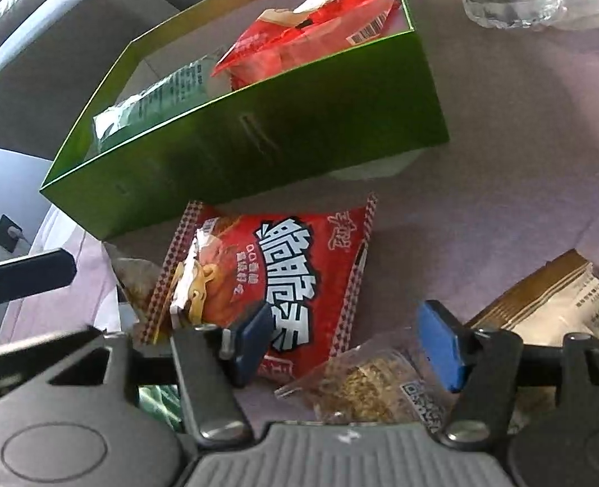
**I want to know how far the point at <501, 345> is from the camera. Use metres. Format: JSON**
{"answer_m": 0.083}

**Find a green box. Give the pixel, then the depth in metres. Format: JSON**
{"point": [286, 140], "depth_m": 0.212}

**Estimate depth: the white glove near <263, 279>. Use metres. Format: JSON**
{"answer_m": null}

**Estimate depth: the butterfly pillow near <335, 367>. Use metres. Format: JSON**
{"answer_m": null}

